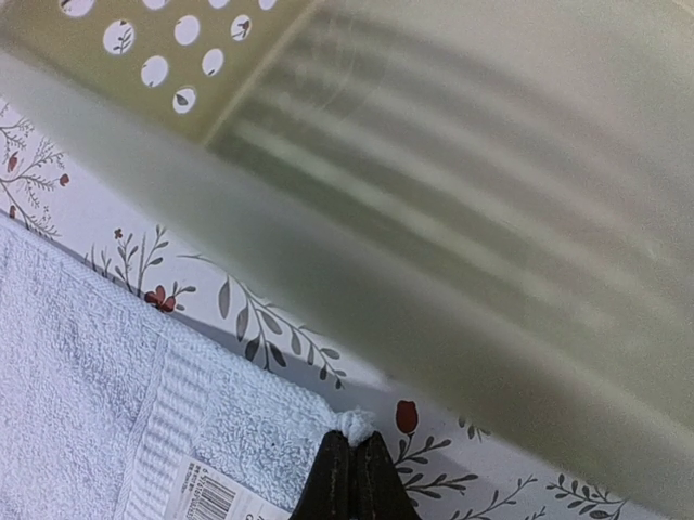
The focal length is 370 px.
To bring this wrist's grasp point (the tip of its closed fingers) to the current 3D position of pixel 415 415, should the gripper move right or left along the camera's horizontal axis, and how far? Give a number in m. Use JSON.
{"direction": "right", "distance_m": 0.017}

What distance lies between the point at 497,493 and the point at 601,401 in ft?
0.136

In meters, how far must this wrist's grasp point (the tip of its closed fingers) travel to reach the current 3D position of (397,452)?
0.013

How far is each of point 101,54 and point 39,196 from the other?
0.108 metres

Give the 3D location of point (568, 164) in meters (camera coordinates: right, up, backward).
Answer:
(0.068, 0.029, -0.098)

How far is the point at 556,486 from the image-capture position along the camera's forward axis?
8.5 cm

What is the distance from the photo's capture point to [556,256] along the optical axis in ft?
0.312

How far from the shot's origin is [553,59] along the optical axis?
104 mm

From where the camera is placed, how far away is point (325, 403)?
0.098 meters

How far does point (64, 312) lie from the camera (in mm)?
113

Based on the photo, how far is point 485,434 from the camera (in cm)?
9.2

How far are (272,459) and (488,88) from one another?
0.133 meters

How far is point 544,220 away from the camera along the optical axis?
97 mm

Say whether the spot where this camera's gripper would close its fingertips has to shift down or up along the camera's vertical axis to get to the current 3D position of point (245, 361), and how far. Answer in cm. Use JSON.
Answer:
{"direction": "up", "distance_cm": 2.2}

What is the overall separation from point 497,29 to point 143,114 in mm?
120

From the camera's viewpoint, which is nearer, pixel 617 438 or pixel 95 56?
pixel 95 56

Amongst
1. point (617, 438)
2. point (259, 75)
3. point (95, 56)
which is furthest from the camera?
point (259, 75)

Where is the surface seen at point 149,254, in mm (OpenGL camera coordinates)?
(-68, 1, -114)

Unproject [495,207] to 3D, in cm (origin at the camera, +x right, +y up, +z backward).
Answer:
(4.2, 1.4, -10.0)

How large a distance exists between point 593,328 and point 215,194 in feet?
0.405

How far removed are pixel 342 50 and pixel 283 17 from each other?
25 mm

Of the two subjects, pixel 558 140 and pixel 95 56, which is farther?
pixel 558 140

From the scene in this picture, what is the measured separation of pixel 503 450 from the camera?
9.0cm

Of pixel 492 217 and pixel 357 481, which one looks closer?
pixel 357 481

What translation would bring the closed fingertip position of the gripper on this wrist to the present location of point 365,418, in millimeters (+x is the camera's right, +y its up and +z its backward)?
(3, 8, -2)

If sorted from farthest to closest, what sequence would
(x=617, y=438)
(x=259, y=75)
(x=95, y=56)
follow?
(x=259, y=75), (x=617, y=438), (x=95, y=56)

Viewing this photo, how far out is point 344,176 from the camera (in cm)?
10.7
